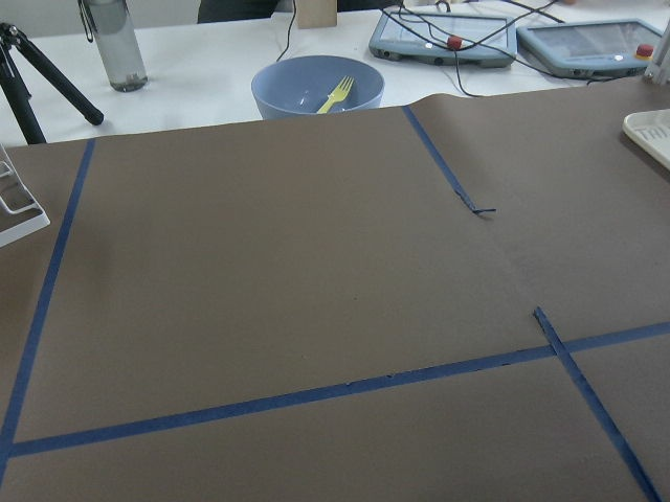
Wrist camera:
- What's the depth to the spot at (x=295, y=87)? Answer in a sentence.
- The depth is 771 millimeters.
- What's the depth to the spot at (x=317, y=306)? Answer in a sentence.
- The depth is 407 millimeters.
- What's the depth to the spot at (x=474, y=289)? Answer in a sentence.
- The depth is 421 millimeters.
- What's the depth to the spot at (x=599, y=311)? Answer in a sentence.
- The depth is 403 millimeters.
